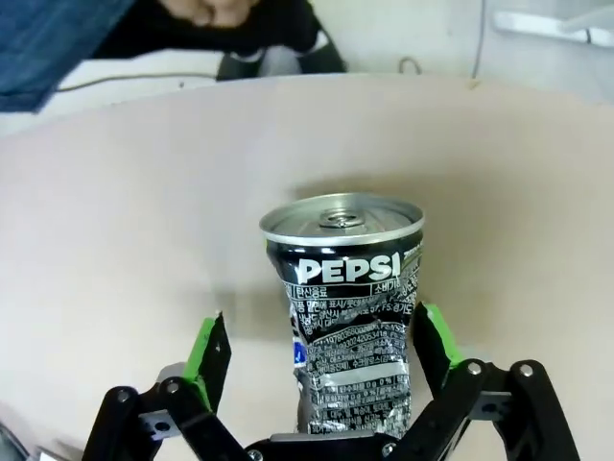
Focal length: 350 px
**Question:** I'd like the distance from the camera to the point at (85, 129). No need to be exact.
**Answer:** Approx. 14 cm

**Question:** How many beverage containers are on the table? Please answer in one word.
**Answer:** One

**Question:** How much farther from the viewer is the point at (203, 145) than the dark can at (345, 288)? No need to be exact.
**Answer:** Approx. 3 cm

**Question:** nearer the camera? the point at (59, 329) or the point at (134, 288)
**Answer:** The point at (134, 288)

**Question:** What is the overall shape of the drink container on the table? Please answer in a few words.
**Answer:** A dented cylinder

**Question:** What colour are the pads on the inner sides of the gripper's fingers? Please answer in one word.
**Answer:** Green

